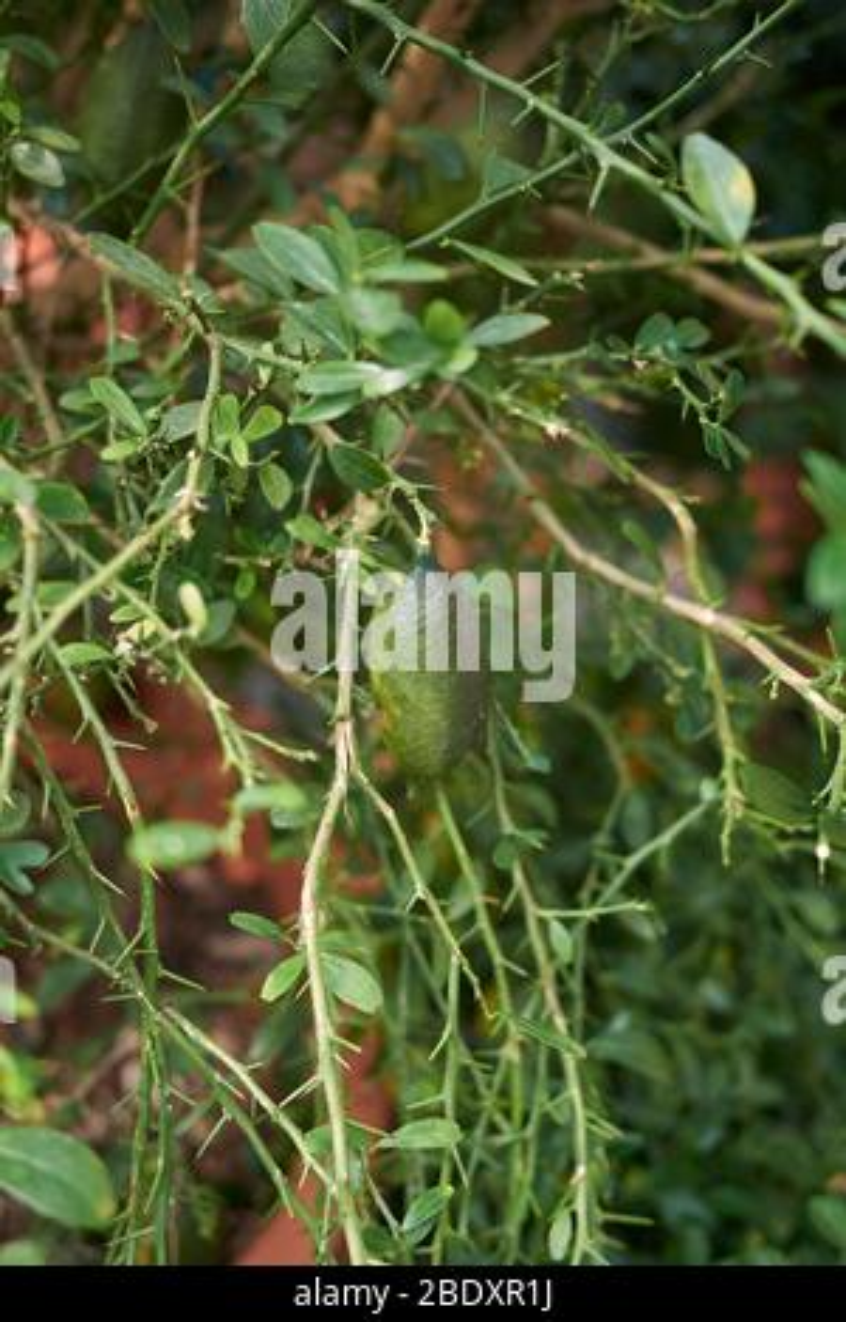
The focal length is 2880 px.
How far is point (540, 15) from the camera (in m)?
1.186
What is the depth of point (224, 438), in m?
0.808
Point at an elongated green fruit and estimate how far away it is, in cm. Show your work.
Location: (427, 692)
Endpoints: (421, 562), (435, 779)
Span in pixels = sqrt((435 - 421)^2 + (779 - 562)^2) = 217 px
Actual span ≈ 6.6 cm
Distance = focal length * actual span / span in pixels = 2880 * 6.6 / 217 = 87.6 cm
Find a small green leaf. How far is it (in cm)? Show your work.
Location: (720, 187)
Endpoints: (692, 133), (743, 241)
Span in pixels = sqrt((743 - 692)^2 + (241 - 133)^2) = 119 px
Actual span ≈ 2.9 cm
Distance = focal length * actual span / span in pixels = 2880 * 2.9 / 119 = 70.2 cm
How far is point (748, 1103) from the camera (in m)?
1.185
